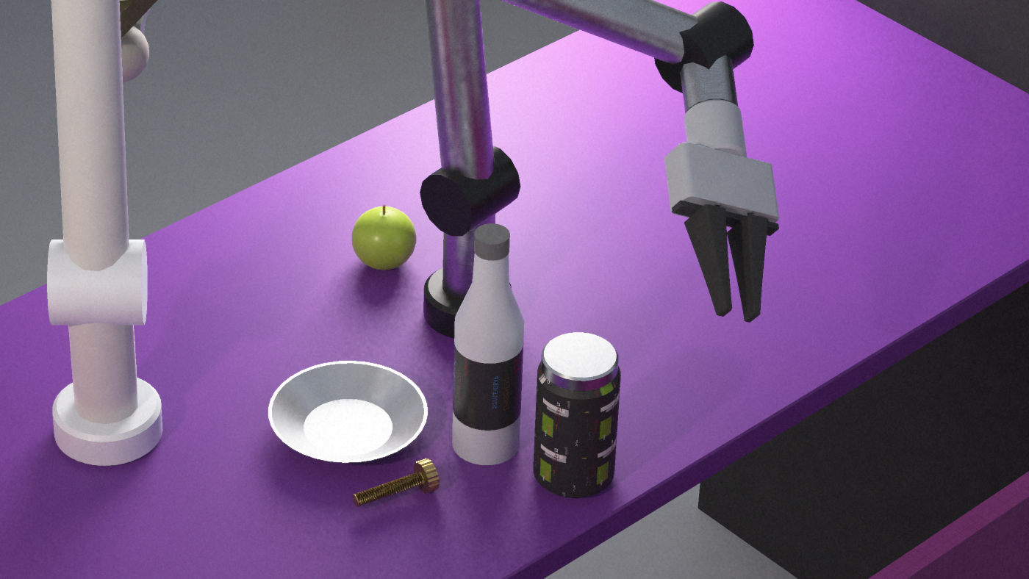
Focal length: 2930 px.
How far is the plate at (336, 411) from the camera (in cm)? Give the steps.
Physical span ~ 14.1 cm
Edges: (268, 411), (427, 411)
Span in the image = 427 - 268 = 159 px
Distance from the camera = focal length * physical span / span in the image = 2930 * 14.1 / 159 = 259.8 cm
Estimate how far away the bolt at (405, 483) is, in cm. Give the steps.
Physical span ~ 7.7 cm
Edges: (354, 501), (437, 472)
Span in the image = sqrt((437 - 354)**2 + (501 - 472)**2) = 88 px
Distance from the camera = focal length * physical span / span in the image = 2930 * 7.7 / 88 = 256.4 cm
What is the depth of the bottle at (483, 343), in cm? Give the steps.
Physical span ~ 5.9 cm
Edges: (454, 343), (522, 345)
Span in the image = sqrt((522 - 454)**2 + (345 - 343)**2) = 68 px
Distance from the camera = focal length * physical span / span in the image = 2930 * 5.9 / 68 = 254.2 cm
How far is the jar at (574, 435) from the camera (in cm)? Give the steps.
Physical span ~ 14.7 cm
Edges: (571, 497), (581, 332)
Span in the image = sqrt((581 - 571)**2 + (497 - 332)**2) = 165 px
Distance from the camera = focal length * physical span / span in the image = 2930 * 14.7 / 165 = 261.0 cm
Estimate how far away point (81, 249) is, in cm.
246.4
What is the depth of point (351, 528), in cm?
251.8
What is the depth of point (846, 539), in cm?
363.4
